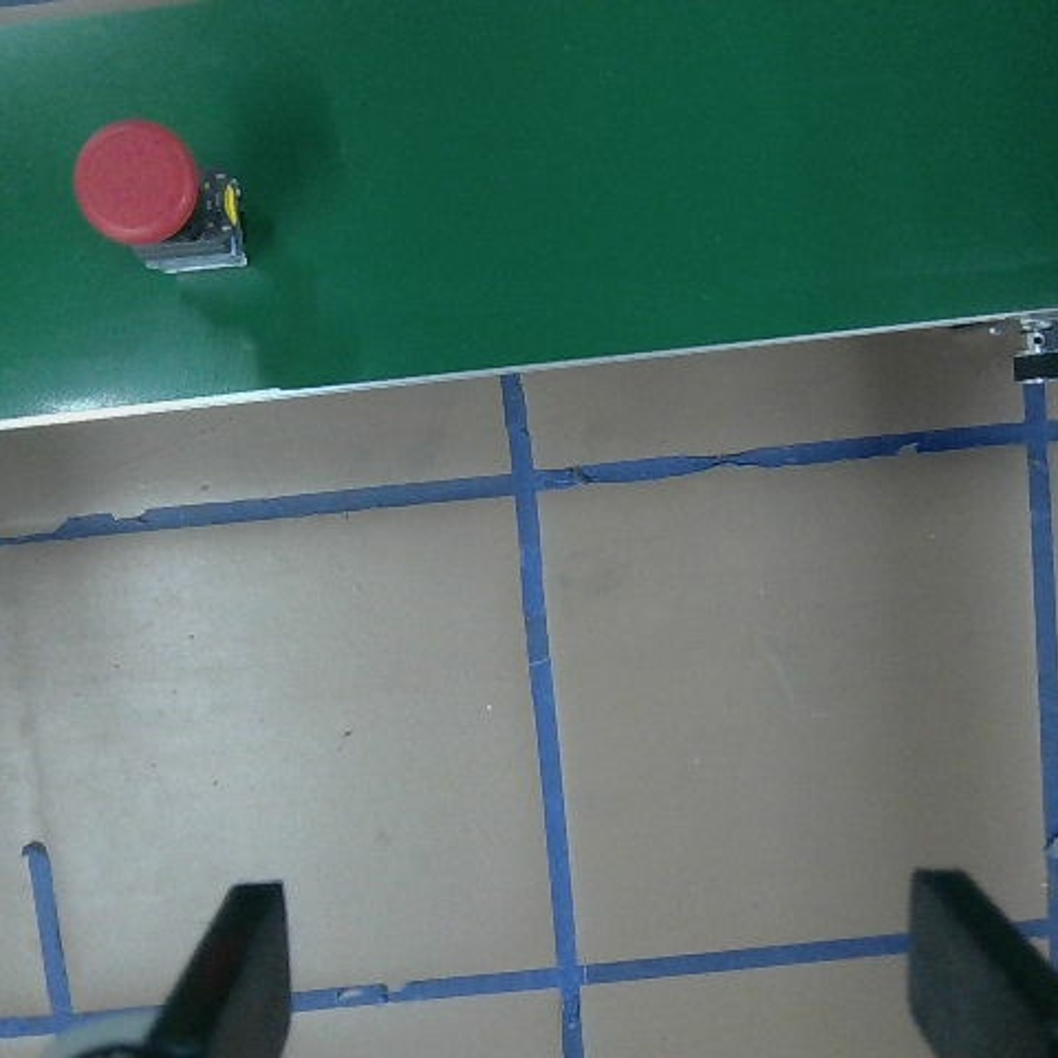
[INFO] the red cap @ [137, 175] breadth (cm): 3.9
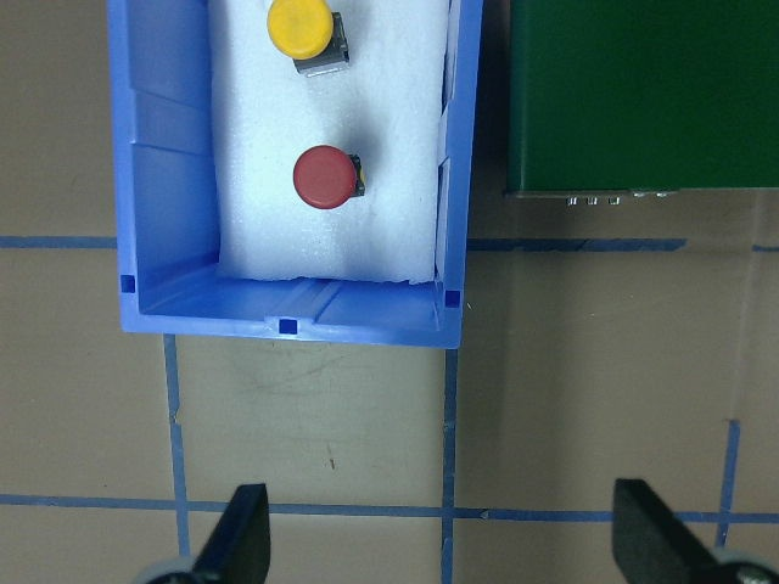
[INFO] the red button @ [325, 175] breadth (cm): 3.8
